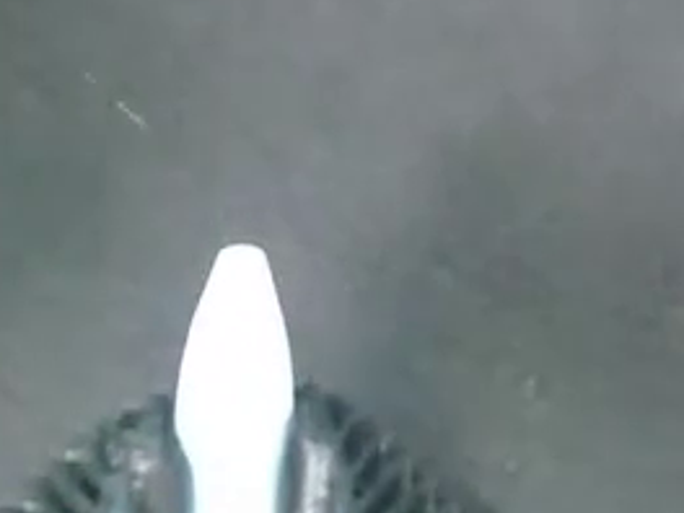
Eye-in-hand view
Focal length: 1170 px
What's the camera's distance to the white pen @ (x=231, y=358)?
=> 4.9 inches
How far is the spot at (x=104, y=472) from where the picture was taken?
=> 4.5 inches
From where this photo was taken, how far away is the spot at (x=143, y=358)?
=> 6.1 inches
